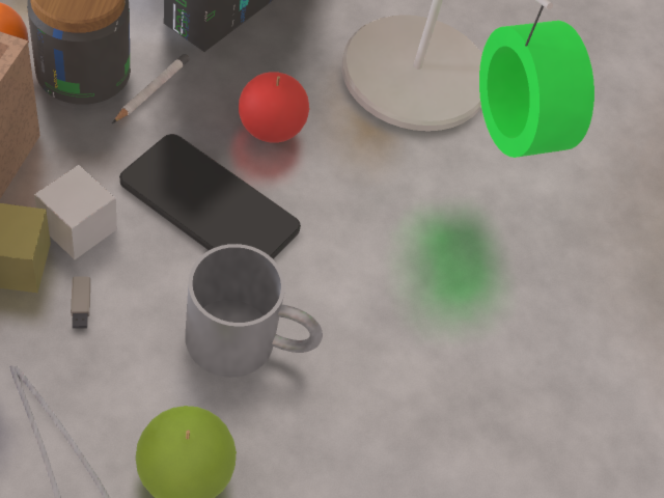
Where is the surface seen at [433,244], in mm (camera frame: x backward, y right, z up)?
(-940, 90, 4)

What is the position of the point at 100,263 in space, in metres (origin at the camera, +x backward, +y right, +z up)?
(-0.878, -0.196, -0.012)

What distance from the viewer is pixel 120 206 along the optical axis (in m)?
0.913

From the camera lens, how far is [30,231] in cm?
82.6

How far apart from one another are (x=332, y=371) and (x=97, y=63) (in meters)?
0.346

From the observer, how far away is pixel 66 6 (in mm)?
891

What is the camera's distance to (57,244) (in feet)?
2.893

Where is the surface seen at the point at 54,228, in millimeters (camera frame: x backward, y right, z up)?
(-865, -232, 17)

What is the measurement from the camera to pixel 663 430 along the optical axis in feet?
2.850

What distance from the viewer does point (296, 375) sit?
84.6cm

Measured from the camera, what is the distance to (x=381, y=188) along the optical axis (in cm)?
96.7

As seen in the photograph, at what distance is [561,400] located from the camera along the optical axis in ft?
2.853

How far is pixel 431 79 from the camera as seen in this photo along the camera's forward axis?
40.74 inches
